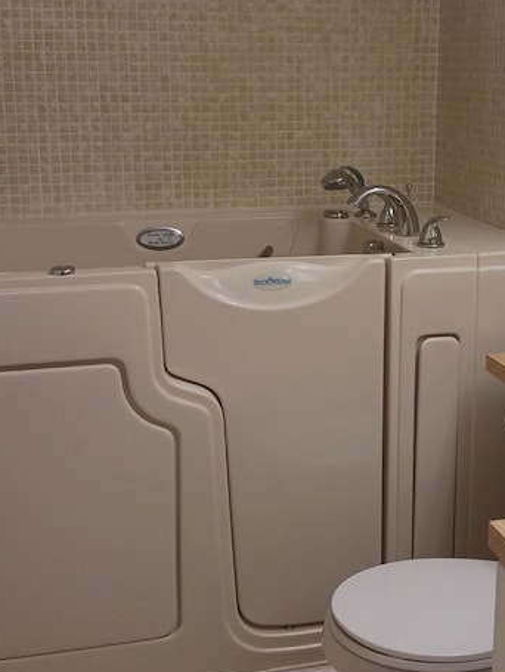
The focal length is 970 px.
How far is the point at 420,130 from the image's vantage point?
2974 millimetres

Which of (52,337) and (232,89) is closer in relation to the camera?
(52,337)

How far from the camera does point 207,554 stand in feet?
7.32

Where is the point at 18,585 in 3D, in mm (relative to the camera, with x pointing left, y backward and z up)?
(499, -2167, -532)

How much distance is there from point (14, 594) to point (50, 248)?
104cm

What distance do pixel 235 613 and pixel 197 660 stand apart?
135mm

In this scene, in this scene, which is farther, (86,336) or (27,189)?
(27,189)

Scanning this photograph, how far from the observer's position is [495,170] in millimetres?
2565

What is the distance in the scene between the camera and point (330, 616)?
185cm

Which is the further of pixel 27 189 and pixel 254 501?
pixel 27 189

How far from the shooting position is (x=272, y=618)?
2.31 meters

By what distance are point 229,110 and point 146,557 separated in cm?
134

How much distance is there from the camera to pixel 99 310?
2069 mm

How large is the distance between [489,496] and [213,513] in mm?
673

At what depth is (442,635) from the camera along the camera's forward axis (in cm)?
174

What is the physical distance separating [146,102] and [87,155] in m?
0.23

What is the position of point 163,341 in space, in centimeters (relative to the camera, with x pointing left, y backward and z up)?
(19, -212, -1)

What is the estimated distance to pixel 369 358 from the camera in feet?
7.31

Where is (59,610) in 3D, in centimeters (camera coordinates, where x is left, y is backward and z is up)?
(42, -220, -59)

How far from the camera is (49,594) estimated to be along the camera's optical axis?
218 cm

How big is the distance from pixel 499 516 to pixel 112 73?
5.29 feet
